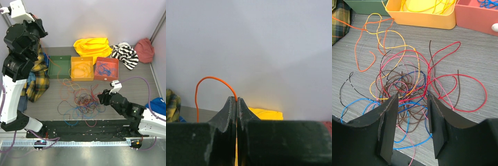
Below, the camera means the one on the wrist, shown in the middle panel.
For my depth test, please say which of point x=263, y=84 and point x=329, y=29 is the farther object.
Point x=263, y=84.
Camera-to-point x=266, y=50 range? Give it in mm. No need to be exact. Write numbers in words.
Five hundred eighty-five millimetres.
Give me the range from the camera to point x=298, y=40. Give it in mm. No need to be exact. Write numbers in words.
Five hundred sixty-three millimetres.
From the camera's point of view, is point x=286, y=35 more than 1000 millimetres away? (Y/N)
N.
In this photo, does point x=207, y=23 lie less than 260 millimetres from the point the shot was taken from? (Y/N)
N.
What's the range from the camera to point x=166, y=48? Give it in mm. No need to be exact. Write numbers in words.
Five hundred forty-five millimetres.
